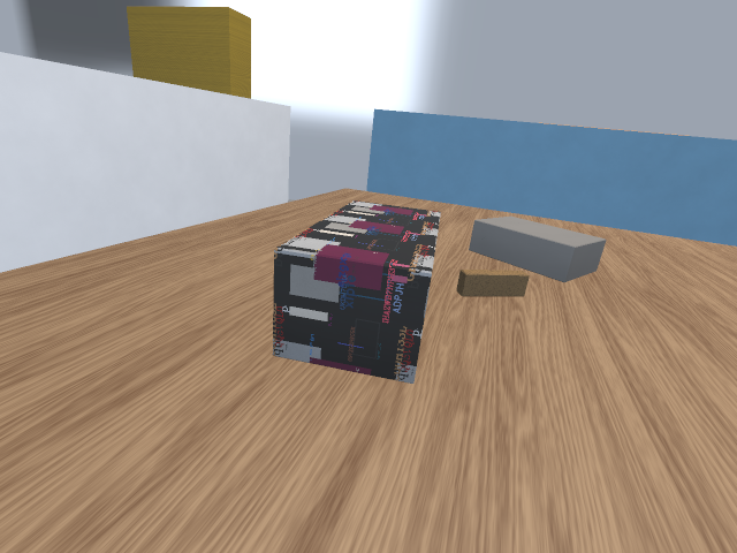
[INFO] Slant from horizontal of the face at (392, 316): 90 degrees
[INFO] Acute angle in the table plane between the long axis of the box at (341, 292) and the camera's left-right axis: 79 degrees
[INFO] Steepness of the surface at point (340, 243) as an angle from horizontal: 0 degrees
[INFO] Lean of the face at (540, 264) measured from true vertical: 0 degrees
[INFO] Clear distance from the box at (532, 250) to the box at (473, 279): 6.9 centimeters
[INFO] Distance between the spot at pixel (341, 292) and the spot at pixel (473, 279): 15.7 centimeters
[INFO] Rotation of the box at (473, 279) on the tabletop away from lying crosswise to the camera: 12 degrees
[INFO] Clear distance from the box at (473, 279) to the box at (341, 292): 2.3 centimeters
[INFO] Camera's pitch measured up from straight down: 70 degrees
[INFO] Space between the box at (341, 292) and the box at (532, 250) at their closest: 11.8 centimeters
